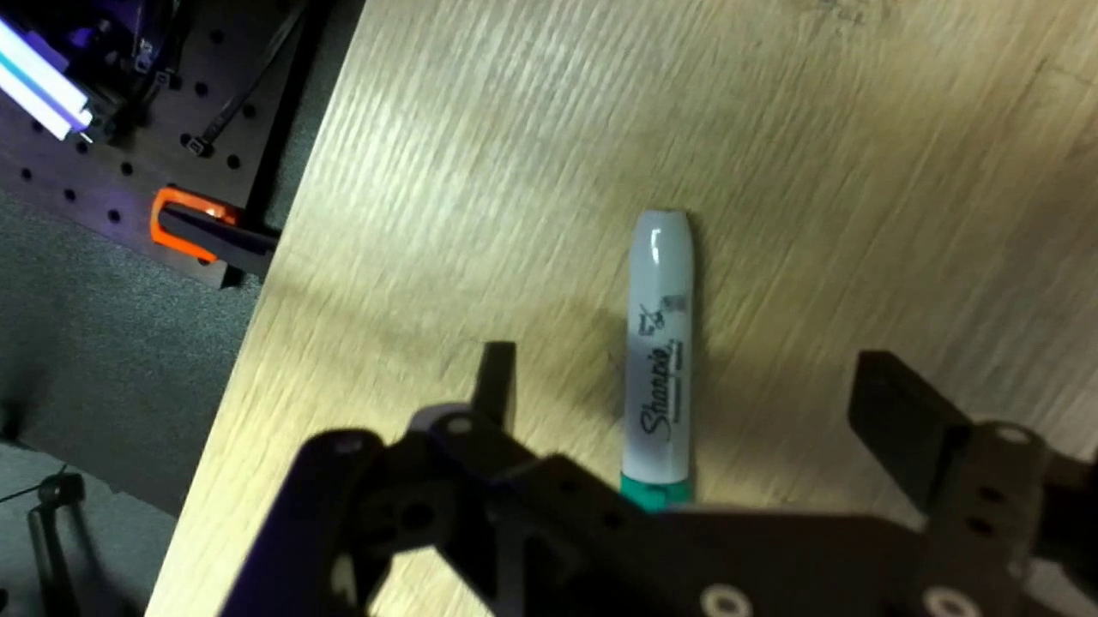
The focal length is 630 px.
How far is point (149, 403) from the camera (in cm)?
32.3
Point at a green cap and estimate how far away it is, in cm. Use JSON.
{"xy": [654, 494], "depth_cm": 20.5}
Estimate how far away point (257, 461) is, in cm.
23.8
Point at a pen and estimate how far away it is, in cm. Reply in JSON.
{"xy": [661, 254], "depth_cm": 19.3}
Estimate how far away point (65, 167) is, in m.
0.296
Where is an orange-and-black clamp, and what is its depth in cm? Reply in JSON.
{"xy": [192, 224], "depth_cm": 27.6}
